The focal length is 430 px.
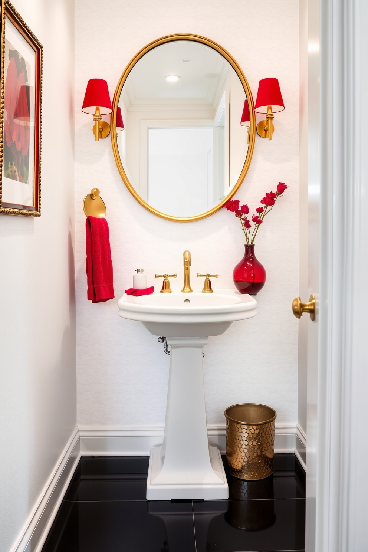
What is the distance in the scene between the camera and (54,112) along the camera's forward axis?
1730 millimetres

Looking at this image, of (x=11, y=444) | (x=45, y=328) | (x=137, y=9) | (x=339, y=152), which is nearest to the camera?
(x=339, y=152)

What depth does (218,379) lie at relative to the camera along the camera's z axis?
7.10ft

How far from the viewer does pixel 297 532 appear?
1.57 m

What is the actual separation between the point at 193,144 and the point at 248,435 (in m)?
1.37

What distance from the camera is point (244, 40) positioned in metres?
2.08

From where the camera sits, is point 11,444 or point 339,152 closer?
point 339,152

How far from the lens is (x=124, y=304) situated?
5.32ft

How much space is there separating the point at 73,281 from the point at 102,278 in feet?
0.78

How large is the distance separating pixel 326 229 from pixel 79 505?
1.55m

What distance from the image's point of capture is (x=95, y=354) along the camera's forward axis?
2150 mm

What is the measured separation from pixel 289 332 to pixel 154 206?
3.02 feet

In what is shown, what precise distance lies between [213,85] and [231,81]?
0.31 ft

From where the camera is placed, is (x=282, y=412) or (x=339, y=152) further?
(x=282, y=412)

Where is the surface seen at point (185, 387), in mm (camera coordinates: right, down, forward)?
(7, 470, 1815)

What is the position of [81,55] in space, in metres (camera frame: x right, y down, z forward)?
(-0.49, -1.06, 2.07)

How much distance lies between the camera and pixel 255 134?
209 cm

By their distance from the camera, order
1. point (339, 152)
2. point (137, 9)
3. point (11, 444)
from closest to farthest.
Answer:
point (339, 152) → point (11, 444) → point (137, 9)

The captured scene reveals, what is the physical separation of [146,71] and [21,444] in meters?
1.71

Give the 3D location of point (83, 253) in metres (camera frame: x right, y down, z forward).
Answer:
(-0.49, -0.11, 2.12)

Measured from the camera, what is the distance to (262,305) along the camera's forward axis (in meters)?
2.16

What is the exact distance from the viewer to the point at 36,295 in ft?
4.91
